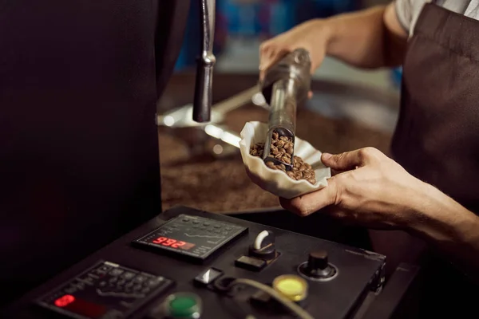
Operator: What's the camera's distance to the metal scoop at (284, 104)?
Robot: Approx. 104.3 cm.
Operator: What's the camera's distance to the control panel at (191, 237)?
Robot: Approx. 86.8 cm.
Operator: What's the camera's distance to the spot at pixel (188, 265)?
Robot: Approx. 82.6 cm.
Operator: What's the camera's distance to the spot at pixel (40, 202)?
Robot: Approx. 84.4 cm.
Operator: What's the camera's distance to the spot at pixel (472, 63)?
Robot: Approx. 110.4 cm.
